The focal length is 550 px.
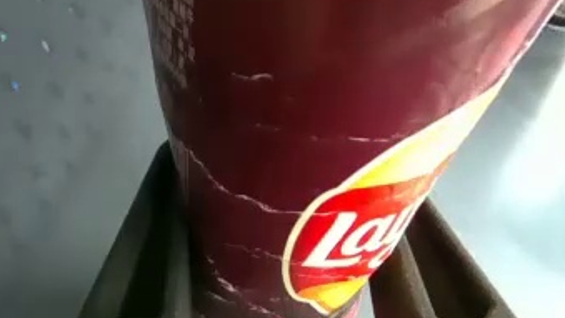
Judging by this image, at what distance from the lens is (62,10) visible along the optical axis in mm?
219

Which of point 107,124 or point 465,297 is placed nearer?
point 465,297

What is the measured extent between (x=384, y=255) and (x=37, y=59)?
176mm

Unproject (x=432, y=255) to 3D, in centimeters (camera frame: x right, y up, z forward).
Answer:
(2.5, -1.6, 9.5)

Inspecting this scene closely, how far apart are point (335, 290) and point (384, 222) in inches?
0.74

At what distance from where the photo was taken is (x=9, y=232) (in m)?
0.23

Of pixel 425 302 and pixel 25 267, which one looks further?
pixel 25 267

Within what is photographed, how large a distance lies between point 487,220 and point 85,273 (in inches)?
8.10

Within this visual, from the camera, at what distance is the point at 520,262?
283mm

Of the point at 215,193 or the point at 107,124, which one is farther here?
the point at 107,124

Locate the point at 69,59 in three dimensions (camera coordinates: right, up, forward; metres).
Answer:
(-0.095, 0.044, 0.236)

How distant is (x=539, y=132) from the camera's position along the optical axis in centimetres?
35.6

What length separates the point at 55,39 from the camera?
0.22m

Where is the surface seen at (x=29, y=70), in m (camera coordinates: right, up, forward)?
(-0.100, 0.035, 0.208)

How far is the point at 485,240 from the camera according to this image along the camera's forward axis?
28.6 centimetres

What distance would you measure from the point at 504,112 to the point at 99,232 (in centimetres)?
25.6

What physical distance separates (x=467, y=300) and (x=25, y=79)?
18.6cm

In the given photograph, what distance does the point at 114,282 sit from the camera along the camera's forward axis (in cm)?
8.1

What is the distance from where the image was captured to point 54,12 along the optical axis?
8.37 inches

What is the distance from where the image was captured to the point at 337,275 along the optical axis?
0.285ft

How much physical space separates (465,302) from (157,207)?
5.3cm
